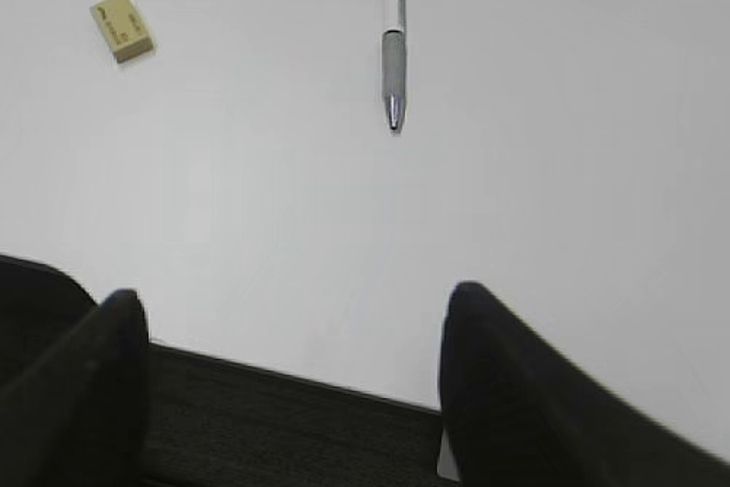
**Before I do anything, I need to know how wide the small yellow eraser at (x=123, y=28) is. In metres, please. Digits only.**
0.021

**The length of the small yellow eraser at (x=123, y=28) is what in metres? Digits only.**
0.035

